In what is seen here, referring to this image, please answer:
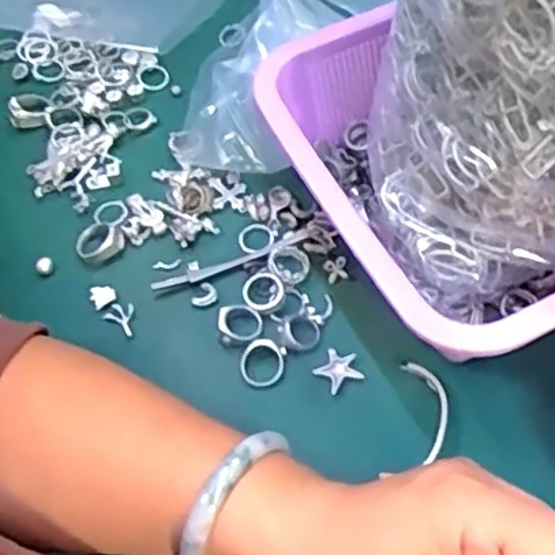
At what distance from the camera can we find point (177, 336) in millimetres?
420

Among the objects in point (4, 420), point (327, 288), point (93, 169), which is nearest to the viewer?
point (4, 420)

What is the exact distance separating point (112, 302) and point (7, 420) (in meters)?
0.113

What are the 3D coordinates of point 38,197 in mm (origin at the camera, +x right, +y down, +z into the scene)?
(-147, -50, 477)

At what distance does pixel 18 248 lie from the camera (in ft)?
1.498

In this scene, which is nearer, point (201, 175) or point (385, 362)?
point (385, 362)

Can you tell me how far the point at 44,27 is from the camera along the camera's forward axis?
0.549 metres

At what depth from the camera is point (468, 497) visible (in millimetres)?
259

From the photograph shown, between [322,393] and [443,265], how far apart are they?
0.308 ft

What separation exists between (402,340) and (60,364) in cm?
17.4

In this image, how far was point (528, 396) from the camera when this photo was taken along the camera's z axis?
0.391 m

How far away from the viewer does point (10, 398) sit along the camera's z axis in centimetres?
33.5

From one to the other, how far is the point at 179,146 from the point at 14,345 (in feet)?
0.632

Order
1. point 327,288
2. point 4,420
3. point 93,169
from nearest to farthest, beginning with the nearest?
point 4,420
point 327,288
point 93,169

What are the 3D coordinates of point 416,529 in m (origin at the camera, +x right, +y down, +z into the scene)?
(0.048, 0.087, 0.259)

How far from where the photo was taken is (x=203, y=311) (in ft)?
1.405

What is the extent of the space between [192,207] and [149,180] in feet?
0.124

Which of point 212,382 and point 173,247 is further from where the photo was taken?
point 173,247

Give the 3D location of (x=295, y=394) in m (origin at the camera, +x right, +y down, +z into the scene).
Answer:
(0.010, 0.062, 0.398)

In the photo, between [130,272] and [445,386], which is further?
[130,272]

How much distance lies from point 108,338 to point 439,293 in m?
0.183

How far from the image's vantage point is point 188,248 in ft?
1.483

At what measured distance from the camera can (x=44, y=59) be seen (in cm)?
54.2
